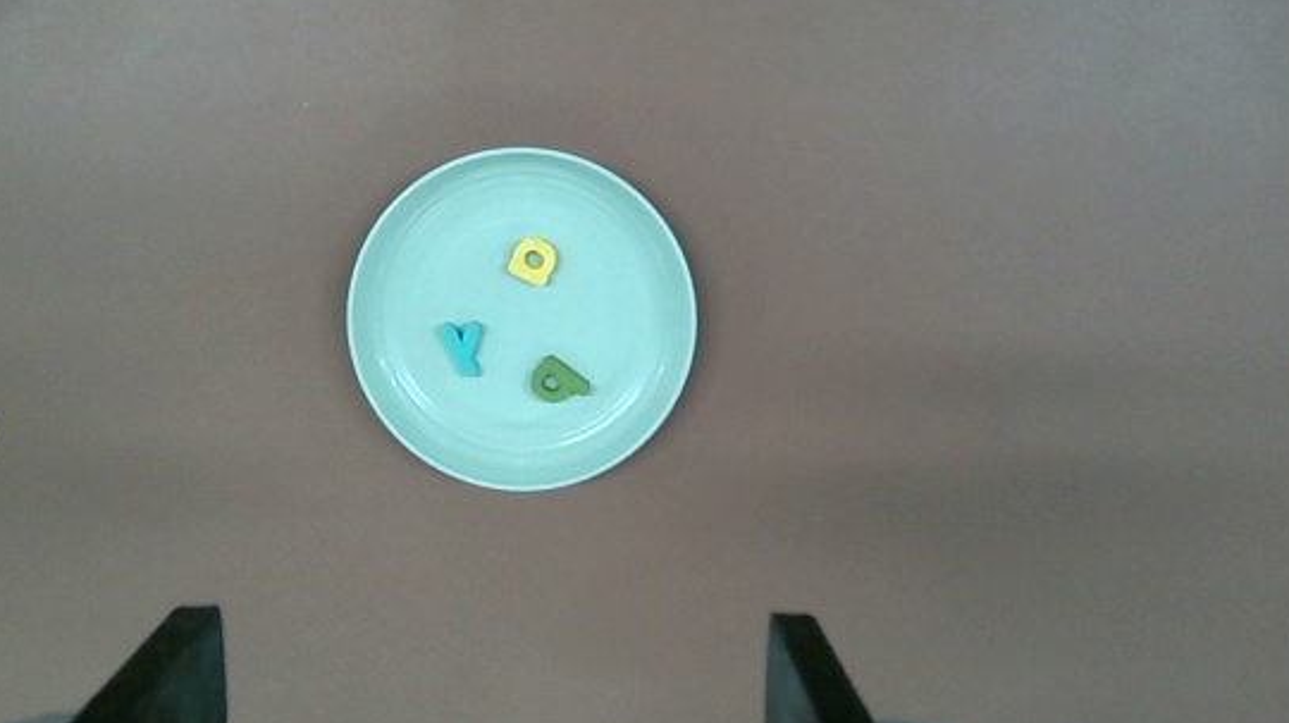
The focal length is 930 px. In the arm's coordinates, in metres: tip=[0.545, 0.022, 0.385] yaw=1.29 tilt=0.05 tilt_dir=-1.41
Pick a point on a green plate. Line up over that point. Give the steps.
Green plate: at (392, 235)
Going straight down, the gripper lands at: (566, 310)
Gap right in the image ≈ -0.098 m
Gap up in the image ≈ 0.045 m
Image right, in the arm's axes = (cos(yaw), sin(yaw)) = (cos(1.29), sin(1.29)) = (0.277, 0.961)
Image up, in the arm's axes = (-sin(yaw), cos(yaw)) = (-0.961, 0.277)
Move = gap right × image right + gap up × image up = -0.098 × (0.277, 0.961) + 0.045 × (-0.961, 0.277) = (-0.070, -0.082) m
Goal = tip + move = (0.545, 0.022) + (-0.070, -0.082) = (0.475, -0.060) m
Distance to move = √((-0.070)² + (-0.082)²) = 0.108 m
Lined up before the move (within 0.02 m)? 0.108 ≥ 0.02, so no
